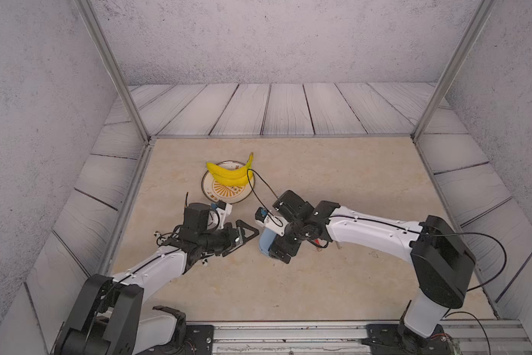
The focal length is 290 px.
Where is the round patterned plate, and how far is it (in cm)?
(216, 190), 105.5 cm
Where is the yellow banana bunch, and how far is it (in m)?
(238, 177), 1.041 m
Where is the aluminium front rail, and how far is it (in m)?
(267, 342), 0.756 m
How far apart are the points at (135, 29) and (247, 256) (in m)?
0.809
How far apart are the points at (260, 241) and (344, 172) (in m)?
0.464
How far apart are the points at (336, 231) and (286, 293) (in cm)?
35.2
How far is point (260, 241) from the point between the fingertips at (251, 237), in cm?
3.0
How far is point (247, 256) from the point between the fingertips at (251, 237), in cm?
9.0
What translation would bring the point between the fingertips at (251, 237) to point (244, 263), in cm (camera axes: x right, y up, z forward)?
-2.5, -8.8, 3.2
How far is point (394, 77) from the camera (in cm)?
106.2
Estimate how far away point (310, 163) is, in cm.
115.2
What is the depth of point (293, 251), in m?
0.758
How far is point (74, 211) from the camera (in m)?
0.815
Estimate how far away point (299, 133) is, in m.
1.268
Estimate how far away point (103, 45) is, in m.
0.935
